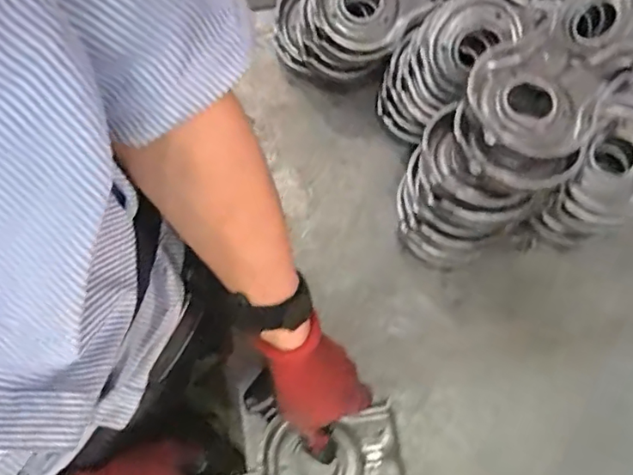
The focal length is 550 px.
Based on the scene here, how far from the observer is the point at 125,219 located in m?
0.333

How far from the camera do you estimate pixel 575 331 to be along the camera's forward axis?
21.63 inches

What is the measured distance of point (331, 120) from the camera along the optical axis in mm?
626

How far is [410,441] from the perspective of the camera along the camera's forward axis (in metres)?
0.507

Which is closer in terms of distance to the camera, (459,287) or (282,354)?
(282,354)

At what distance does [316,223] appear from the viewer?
575 mm

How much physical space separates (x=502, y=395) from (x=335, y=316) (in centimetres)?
17.1

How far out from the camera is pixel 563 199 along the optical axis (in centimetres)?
52.3

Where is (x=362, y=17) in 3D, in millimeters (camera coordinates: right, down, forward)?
(48, -228, 566)

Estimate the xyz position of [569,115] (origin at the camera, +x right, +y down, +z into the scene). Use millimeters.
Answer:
(212, -103, 473)

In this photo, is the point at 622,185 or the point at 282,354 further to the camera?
the point at 622,185

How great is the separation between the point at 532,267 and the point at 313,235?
21.8 cm

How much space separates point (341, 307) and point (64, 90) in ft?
1.151

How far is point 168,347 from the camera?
16.77 inches

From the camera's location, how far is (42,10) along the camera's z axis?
0.259 m

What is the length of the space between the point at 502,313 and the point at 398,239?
0.401ft

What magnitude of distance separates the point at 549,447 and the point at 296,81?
1.511 feet

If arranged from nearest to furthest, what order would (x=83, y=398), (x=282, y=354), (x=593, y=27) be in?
(x=83, y=398), (x=282, y=354), (x=593, y=27)

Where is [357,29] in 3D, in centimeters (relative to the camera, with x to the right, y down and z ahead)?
(4.2, -21.4, 56.1)

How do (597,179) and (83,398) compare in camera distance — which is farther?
(597,179)

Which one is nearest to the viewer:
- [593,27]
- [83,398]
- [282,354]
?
[83,398]

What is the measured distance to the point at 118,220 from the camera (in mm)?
327

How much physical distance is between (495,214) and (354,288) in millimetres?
163
